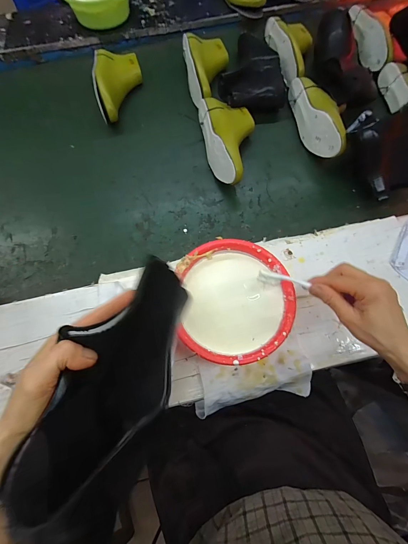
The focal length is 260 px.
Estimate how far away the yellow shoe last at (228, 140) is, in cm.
59.2
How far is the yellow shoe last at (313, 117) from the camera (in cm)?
61.7
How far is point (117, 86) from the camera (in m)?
0.633
